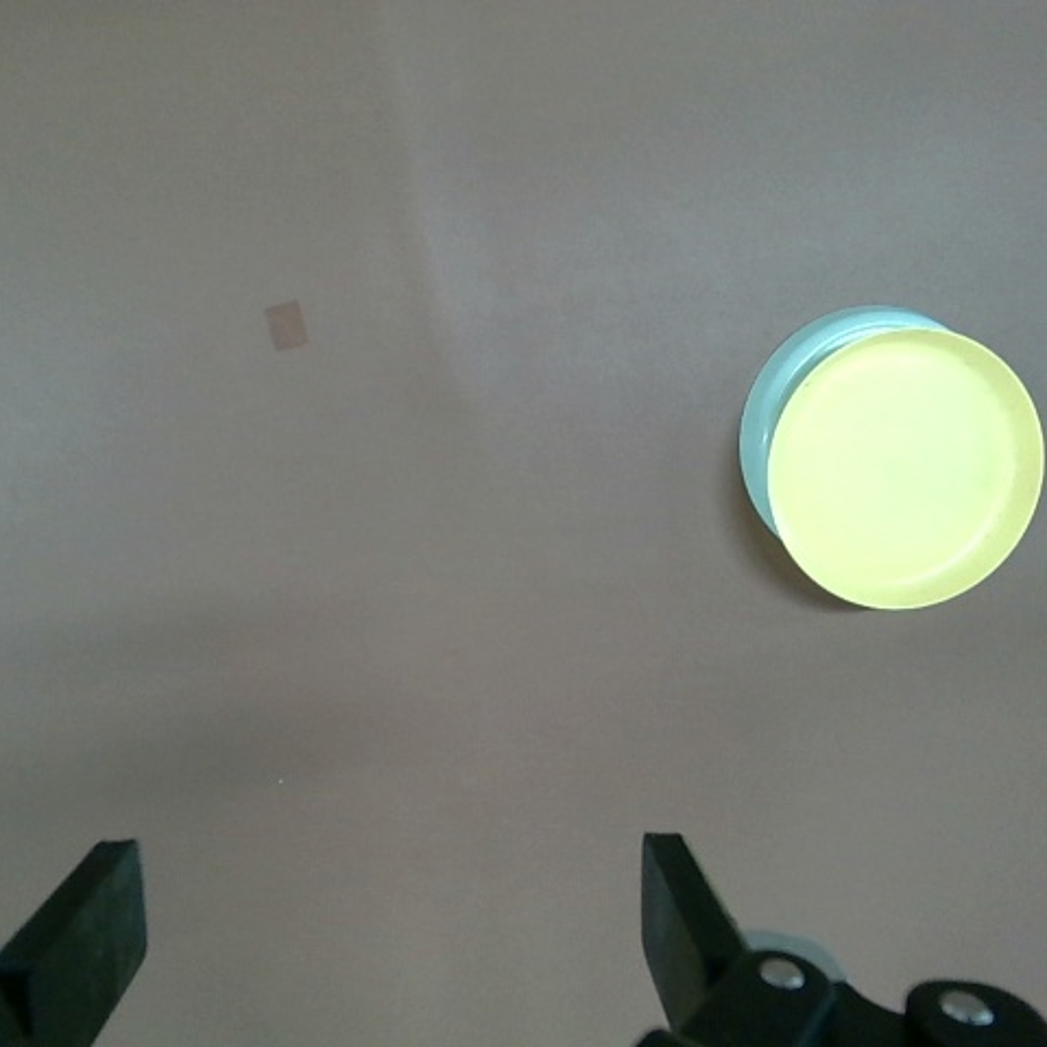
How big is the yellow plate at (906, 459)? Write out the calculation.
Real span ≈ 18.3 cm
Opposite edges: (906, 330), (906, 607)
Span in the image = 607 − 330 = 277 px
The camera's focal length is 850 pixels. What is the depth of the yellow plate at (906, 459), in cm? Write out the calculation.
Depth = focal length × real span ÷ span in the image = 850 × 18.3 ÷ 277 = 56.2 cm
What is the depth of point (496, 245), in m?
0.561
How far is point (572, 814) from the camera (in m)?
0.609
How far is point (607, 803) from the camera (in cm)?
60.8
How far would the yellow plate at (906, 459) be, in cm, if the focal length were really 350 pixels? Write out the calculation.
Depth = focal length × real span ÷ span in the image = 350 × 18.3 ÷ 277 = 23.1 cm
